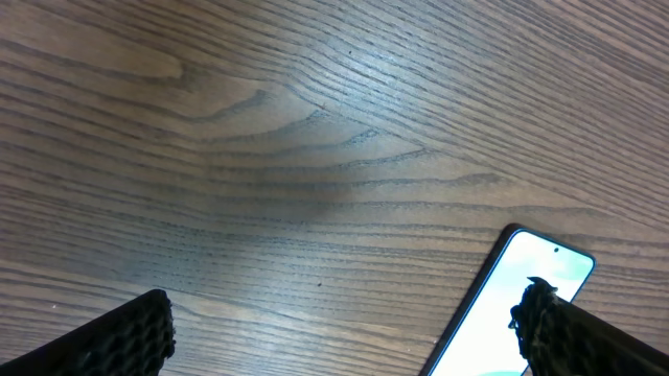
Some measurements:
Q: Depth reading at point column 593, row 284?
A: The distance between the lens and point column 593, row 284 is 25.0 centimetres.
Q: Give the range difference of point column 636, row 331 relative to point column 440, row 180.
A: How much farther point column 636, row 331 is than point column 440, row 180 from the camera: 7.0 centimetres.
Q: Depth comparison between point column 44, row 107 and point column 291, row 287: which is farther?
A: Measured from the camera, the farther of point column 44, row 107 and point column 291, row 287 is point column 291, row 287.
